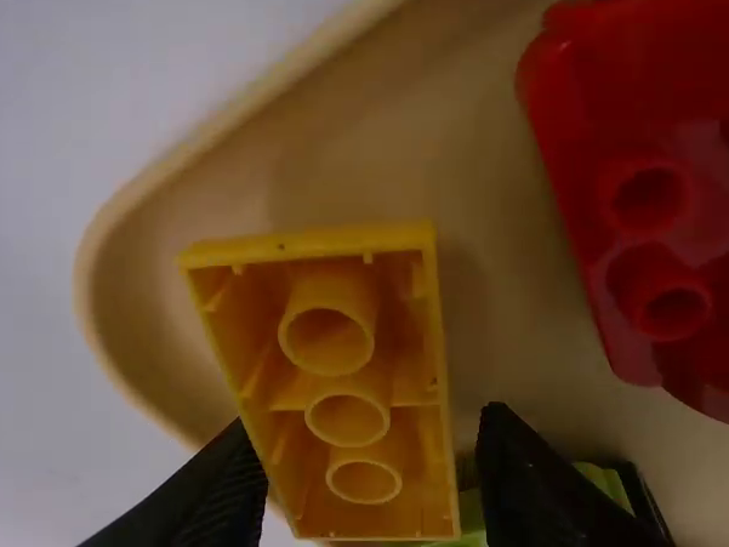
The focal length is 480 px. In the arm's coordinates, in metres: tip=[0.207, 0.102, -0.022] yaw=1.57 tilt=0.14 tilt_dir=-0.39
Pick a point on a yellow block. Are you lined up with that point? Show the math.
Yellow block: at (375, 389)
Spot straight below the gripper: (375, 432)
Offset right in the image ≈ 0.000 m
Offset up in the image ≈ 0.028 m
Image right, in the arm's axes = (cos(yaw), sin(yaw)) = (cos(1.57), sin(1.57)) = (0.001, 1.000)
Image up, in the arm's axes = (-sin(yaw), cos(yaw)) = (-1.000, 0.001)
Move = offset right × image right + offset up × image up = 0.000 × (0.001, 1.000) + 0.028 × (-1.000, 0.001) = (-0.028, 0.000) m
Goal = tip + move = (0.207, 0.102) + (-0.028, 0.000) = (0.179, 0.102) m
Length of the move = √((-0.028)² + 0.000²) = 0.028 m
Lined up (within 0.02 m)? 0.028 ≥ 0.02, so no
